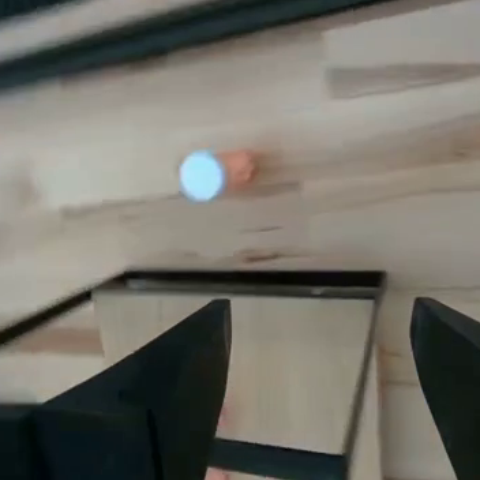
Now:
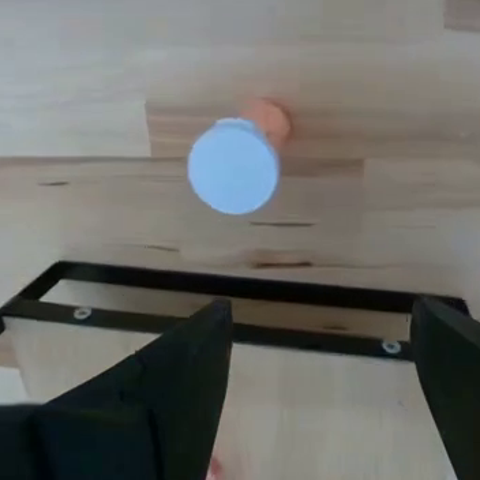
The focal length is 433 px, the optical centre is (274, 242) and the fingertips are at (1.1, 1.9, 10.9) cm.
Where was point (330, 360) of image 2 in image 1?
[293, 302]
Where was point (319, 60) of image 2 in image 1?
[265, 125]
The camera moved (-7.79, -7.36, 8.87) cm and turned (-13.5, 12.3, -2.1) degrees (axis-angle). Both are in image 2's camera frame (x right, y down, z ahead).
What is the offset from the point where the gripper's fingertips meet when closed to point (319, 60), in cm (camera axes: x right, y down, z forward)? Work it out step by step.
In image 1: (265, 125)
Lens distortion: small
Corrected for the turn = (265, 125) rotated by (13.5, -12.3, 2.1) degrees = (171, -2)
Disparity in x = 171 - 319 = -148 px
Pixels from centre = 171 - 274 = -103 px
Depth = (focal length * move right - pixels from centre * move ahead) / disparity = (433 * (-7.79) - (-103) * 8.87) / (-148) = (-3373.07 - (-913.61)) / (-148) = -2459.46 / (-148) = 16.6 cm
Right of the camera = (x - centre x) * depth / focal length = (319 - 274) * 16.6 / 433 = 1.7 cm
Down from the camera = (y - centre y) * depth / focal length = (60 - 242) * 16.6 / 433 = -7.0 cm
Offset = (right, down, depth) - fingertips = (1.7, -7.0, 16.6) - (1.1, 1.9, 10.9) = (0.6, -8.9, 5.7) cm
Between the fingers? no
